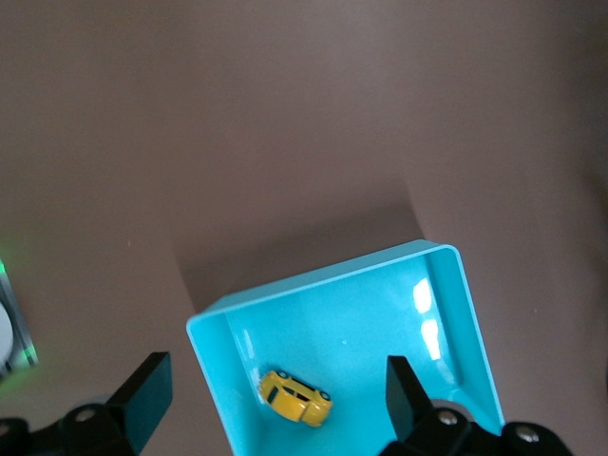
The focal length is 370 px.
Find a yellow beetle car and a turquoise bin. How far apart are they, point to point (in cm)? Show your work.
Yellow beetle car: at (294, 399), depth ≈ 49.6 cm
Turquoise bin: at (326, 325), depth ≈ 52.0 cm
Offset in the image plane ≈ 10.4 cm
Depth offset = 52.0 - 49.6 = 2.4 cm
Straight-line distance = sqrt(offset in the image plane^2 + depth offset^2) = sqrt(10.4^2 + 2.4^2) = 10.7 cm
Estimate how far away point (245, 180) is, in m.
0.498
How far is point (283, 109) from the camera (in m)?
0.482
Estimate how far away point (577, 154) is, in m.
0.469
